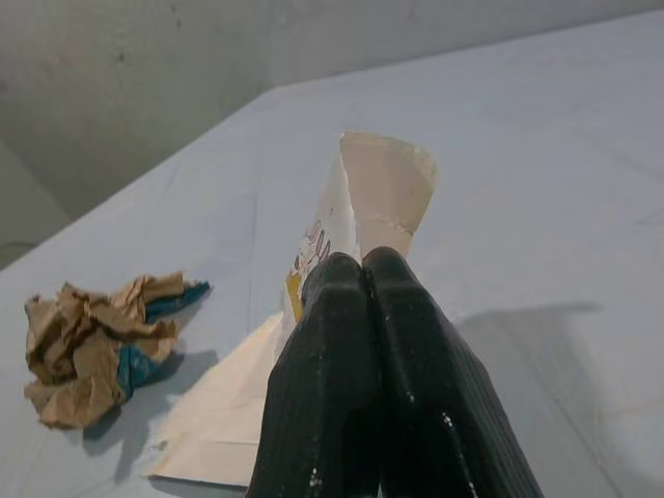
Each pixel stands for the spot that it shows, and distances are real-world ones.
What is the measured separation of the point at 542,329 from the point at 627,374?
0.094 feet

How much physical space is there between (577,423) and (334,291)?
0.100 m

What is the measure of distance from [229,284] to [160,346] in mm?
51

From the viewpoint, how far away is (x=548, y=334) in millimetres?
151

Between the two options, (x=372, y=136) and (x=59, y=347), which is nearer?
(x=372, y=136)

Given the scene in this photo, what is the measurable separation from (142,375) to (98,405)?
0.020 meters

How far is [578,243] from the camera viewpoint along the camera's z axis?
7.17 inches

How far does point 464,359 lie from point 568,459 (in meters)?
0.083

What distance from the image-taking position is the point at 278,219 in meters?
0.278

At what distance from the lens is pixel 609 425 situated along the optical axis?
0.397 ft

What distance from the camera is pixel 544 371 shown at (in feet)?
0.459

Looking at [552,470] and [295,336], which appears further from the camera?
[552,470]

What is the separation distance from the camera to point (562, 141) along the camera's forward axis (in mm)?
255

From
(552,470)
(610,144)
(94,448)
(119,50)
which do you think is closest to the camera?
(552,470)

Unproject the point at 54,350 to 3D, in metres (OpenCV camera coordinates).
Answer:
(-0.122, 0.046, 0.186)

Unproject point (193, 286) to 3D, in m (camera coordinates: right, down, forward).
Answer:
(-0.079, 0.024, 0.242)

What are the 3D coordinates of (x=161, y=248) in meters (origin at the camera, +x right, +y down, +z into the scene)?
(-0.120, 0.002, 0.297)

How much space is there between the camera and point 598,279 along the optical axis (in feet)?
0.537

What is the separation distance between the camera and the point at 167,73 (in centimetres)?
84.3

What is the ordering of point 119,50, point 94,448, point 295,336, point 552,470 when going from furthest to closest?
point 119,50 → point 94,448 → point 552,470 → point 295,336

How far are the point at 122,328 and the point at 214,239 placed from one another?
0.334 feet

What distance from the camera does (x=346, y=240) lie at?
11.6 centimetres

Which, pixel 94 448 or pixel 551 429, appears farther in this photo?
pixel 94 448
